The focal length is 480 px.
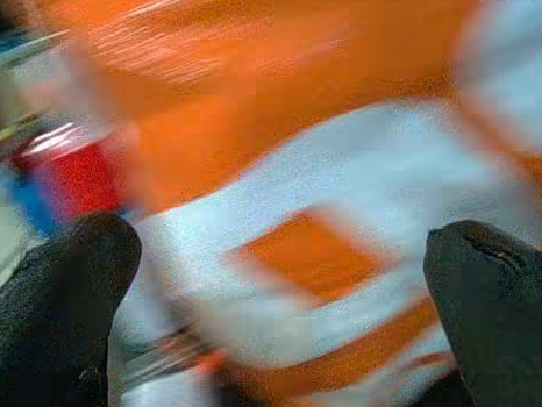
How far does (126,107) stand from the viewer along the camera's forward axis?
217 millimetres

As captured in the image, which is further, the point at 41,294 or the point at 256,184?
the point at 256,184

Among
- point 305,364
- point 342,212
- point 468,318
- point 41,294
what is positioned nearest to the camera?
point 41,294

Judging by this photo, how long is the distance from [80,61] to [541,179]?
0.241 metres

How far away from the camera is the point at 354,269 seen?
251mm

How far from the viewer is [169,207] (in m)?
0.237

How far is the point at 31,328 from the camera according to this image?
0.060 m

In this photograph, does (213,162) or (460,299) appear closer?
(460,299)

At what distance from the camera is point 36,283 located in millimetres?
66

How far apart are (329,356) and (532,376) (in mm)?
217

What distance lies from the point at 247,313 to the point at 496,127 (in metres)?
0.162

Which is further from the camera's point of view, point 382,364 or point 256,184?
point 382,364

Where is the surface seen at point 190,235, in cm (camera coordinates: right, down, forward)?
(-4.3, 1.7, 24.2)

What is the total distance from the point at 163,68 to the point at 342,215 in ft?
0.367

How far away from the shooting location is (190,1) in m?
0.199

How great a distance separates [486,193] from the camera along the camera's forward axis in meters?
0.248

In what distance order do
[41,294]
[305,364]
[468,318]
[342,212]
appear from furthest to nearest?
[305,364] → [342,212] → [468,318] → [41,294]

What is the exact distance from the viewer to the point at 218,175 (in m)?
0.227

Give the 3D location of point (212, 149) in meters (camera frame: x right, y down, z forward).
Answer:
(-0.028, -0.025, 0.220)

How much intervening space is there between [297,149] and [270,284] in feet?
0.254

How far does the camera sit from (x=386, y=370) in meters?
0.286

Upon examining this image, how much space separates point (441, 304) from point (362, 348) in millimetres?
187

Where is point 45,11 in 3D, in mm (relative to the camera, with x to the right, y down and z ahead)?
(-103, -88, 206)
